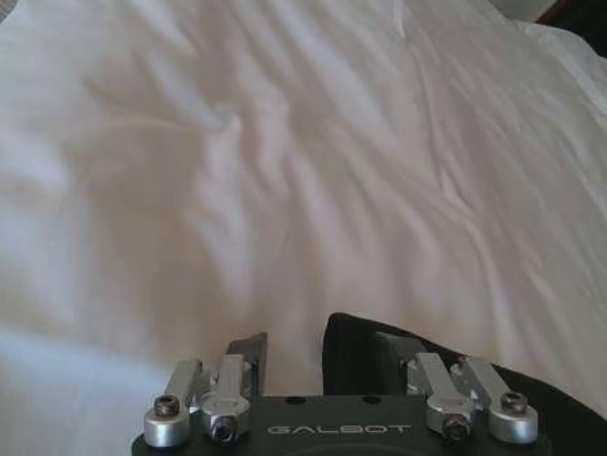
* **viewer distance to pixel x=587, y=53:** 62 in
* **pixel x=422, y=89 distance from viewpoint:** 20 in
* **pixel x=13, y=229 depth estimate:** 7 in
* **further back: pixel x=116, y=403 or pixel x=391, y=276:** pixel x=391, y=276
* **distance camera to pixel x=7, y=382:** 6 in
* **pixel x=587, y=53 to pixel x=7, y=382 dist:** 71 in
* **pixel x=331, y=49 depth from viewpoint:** 18 in
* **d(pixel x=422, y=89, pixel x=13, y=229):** 16 in
